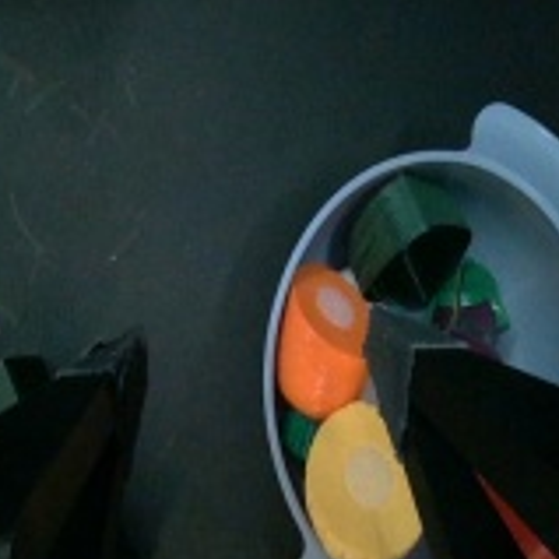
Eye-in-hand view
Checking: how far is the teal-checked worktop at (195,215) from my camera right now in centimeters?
not in this picture

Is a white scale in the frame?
no

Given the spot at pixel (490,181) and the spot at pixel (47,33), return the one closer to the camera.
spot at pixel (490,181)

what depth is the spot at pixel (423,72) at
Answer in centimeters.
24.8

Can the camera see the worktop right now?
yes

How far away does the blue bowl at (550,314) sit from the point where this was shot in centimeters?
21.1

